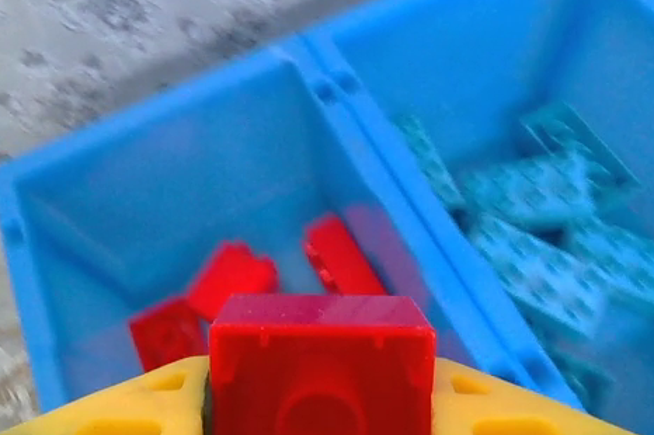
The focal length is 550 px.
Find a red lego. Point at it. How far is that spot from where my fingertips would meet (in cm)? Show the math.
Where the fingertips would meet: pixel (316, 391), depth ≈ 9.3 cm
Red lego: pixel (322, 410), depth ≈ 7.8 cm
Ahead = object depth − fingertip depth = 7.8 − 9.3 = -1.5 cm
Right of the fingertips ≈ 0.1 cm
Down from the fingertips ≈ -0.3 cm
Straight-line distance = √(ahead² + right² + down²) = √((-1.5)² + 0.1² + (-0.3)²) = 1.5 cm
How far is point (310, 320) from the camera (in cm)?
7.9
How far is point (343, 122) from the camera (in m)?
0.230
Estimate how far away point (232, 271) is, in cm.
28.7
